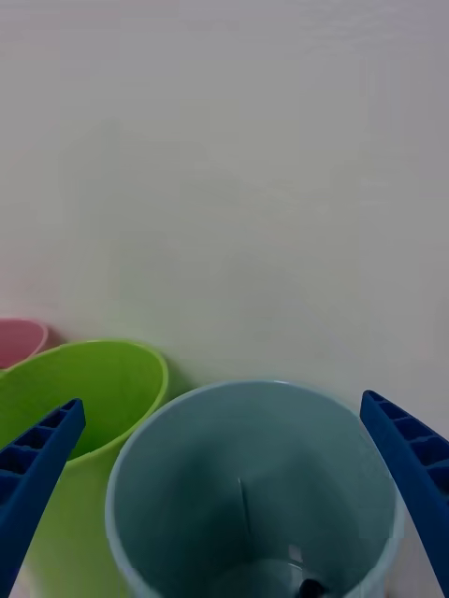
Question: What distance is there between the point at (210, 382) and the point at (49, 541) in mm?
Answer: 169 mm

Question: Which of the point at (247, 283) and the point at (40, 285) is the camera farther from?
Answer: the point at (40, 285)

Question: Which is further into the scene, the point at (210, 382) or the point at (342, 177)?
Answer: the point at (210, 382)

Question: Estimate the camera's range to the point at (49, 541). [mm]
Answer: 257 mm

